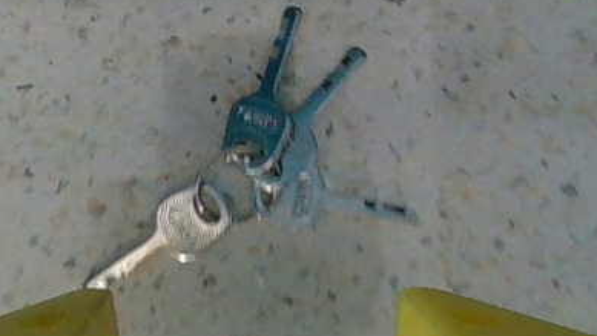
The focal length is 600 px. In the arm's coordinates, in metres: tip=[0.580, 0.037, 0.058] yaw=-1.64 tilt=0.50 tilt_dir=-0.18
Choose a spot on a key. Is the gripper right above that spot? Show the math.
Key: pixel (191, 215)
Going straight down, the gripper lands at: (244, 258)
Error right in the image ≈ -0.012 m
Error up in the image ≈ 0.009 m
Image right, in the arm's axes = (cos(yaw), sin(yaw)) = (cos(-1.64), sin(-1.64)) = (-0.069, -0.998)
Image up, in the arm's axes = (-sin(yaw), cos(yaw)) = (0.998, -0.069)
Move = error right · image right + error up · image up = -0.012 · (-0.069, -0.998) + 0.009 · (0.998, -0.069) = (0.010, 0.011) m
New position = tip + move = (0.580, 0.037) + (0.010, 0.011) = (0.590, 0.048) m
Distance to move = √(0.010² + 0.011²) = 0.015 m
Lined up (within 0.02 m)? 0.015 < 0.02, so yes
